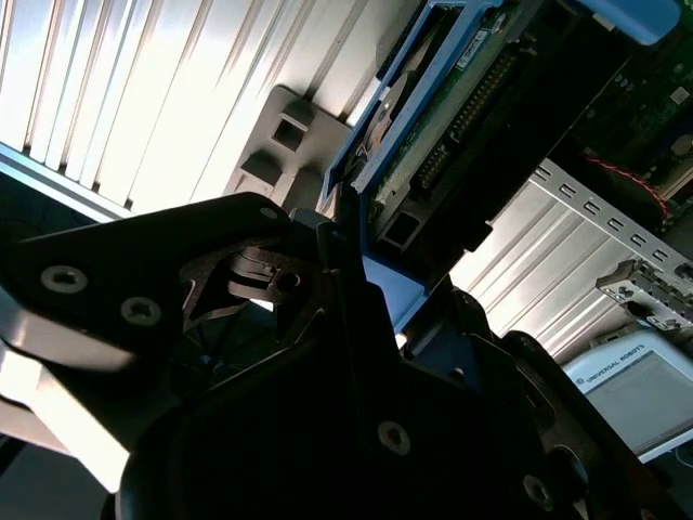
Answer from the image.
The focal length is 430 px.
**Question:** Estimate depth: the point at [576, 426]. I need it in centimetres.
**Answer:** approximately 10.6cm

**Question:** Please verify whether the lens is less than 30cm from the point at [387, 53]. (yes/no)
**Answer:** no

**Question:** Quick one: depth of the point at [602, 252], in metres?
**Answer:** approximately 0.491m

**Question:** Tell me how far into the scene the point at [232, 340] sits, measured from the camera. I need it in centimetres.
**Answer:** approximately 142.5cm

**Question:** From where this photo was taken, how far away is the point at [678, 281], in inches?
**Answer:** approximately 12.0in

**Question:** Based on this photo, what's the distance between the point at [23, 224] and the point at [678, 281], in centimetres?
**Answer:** approximately 181.0cm

